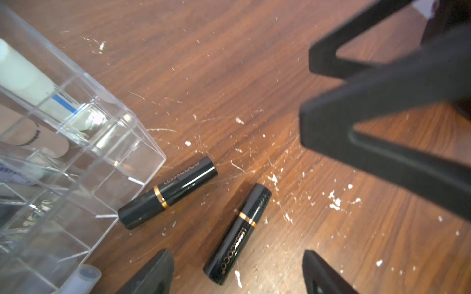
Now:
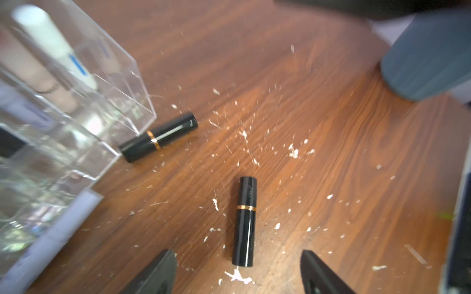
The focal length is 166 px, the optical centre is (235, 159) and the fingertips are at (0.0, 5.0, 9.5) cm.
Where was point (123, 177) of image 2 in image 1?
[124, 245]
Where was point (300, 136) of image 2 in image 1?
[343, 179]
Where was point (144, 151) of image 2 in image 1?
[149, 215]
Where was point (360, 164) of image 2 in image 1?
[417, 216]
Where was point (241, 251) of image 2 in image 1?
out of view
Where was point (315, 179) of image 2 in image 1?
[361, 238]
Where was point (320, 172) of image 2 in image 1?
[367, 229]
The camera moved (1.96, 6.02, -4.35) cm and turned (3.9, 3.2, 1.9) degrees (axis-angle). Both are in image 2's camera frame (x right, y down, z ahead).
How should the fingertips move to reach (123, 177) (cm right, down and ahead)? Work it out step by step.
Same point in image 1: (124, 245)
Lens distortion: small
With the camera's turn undone = (124, 245) rotated by (-3.9, -3.2, -1.9) degrees = (108, 268)
Parallax in y = 268 - 177 = 91 px
Pixels from centre = 268 - 159 = 109 px
Depth = (focal length * move down - pixels from centre * move ahead) / parallax = (166 * 6.02 - 109 * (-4.35)) / 91 = (999.32 - (-474.15)) / 91 = 1473.47 / 91 = 16.2 cm
Right of the camera: about -11.0 cm
Down from the camera: about 1.6 cm
From the fingertips = (right, down, depth) - fingertips = (-11.0, 1.6, 16.2) - (0.0, 5.0, 9.5) = (-11.0, -3.4, 6.7) cm
Would the fingertips close on that exact spot? no
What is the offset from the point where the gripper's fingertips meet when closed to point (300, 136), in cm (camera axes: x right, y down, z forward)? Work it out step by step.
Same point in image 1: (343, 179)
Lens distortion: small
With the camera's turn undone = (343, 179) rotated by (-3.9, -3.2, -1.9) degrees = (332, 186)
Parallax in y = 186 - 136 = 50 px
Pixels from centre = 186 - 159 = 27 px
Depth = (focal length * move down - pixels from centre * move ahead) / parallax = (166 * 6.02 - 27 * (-4.35)) / 50 = (999.32 - (-117.45)) / 50 = 1116.77 / 50 = 22.3 cm
Right of the camera = (x - centre x) * depth / focal length = (300 - 235) * 22.3 / 166 = 8.7 cm
Down from the camera = (y - centre y) * depth / focal length = (136 - 159) * 22.3 / 166 = -3.1 cm
From the fingertips = (right, down, depth) - fingertips = (8.7, -3.1, 22.3) - (0.0, 5.0, 9.5) = (8.7, -8.1, 12.8) cm
Would the fingertips close on that exact spot? no
